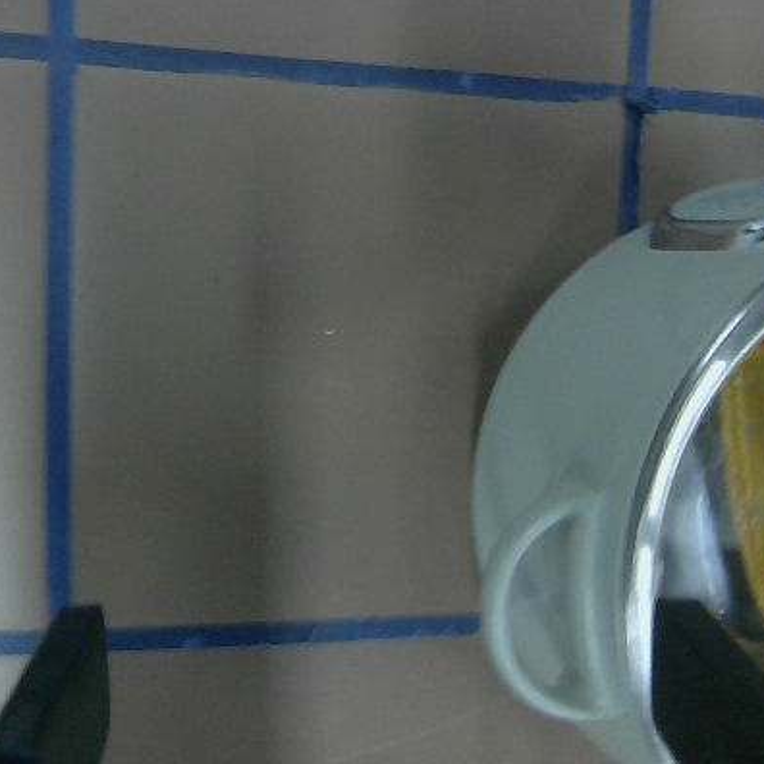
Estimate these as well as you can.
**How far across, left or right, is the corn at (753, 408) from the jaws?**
17.0 centimeters to the right.

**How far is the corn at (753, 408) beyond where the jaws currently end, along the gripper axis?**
Approximately 20.6 centimeters.

